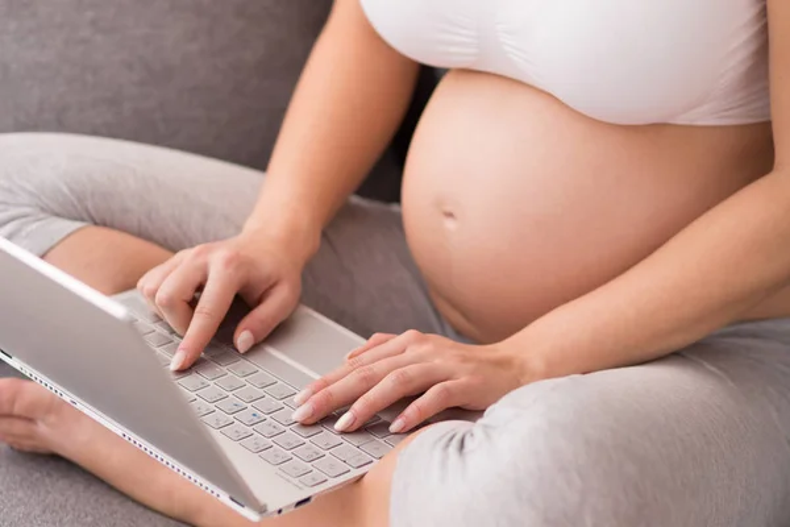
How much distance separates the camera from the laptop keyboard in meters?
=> The laptop keyboard is at a depth of 1.56 metres.
